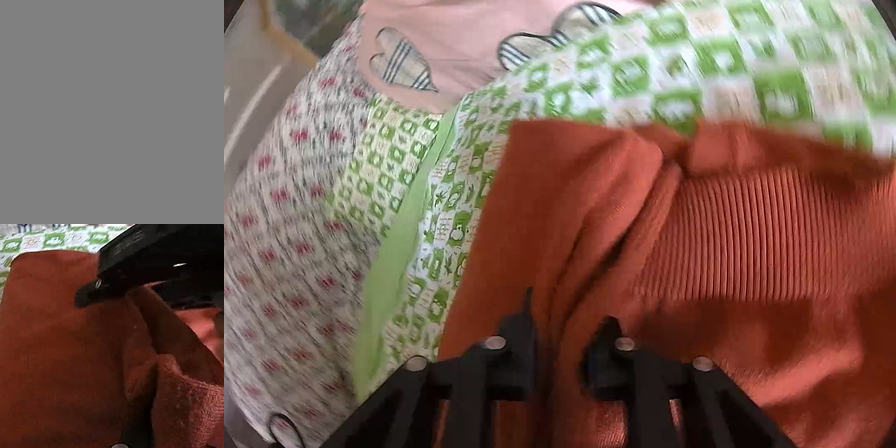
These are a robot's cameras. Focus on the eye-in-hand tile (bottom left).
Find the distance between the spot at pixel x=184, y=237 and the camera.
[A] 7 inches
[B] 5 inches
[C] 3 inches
C

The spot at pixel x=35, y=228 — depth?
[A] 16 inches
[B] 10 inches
A

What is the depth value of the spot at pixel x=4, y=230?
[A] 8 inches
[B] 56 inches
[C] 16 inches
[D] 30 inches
C

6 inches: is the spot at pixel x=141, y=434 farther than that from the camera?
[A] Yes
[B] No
B

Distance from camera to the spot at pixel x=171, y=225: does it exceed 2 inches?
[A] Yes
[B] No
A

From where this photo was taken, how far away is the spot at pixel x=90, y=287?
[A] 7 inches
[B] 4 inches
A

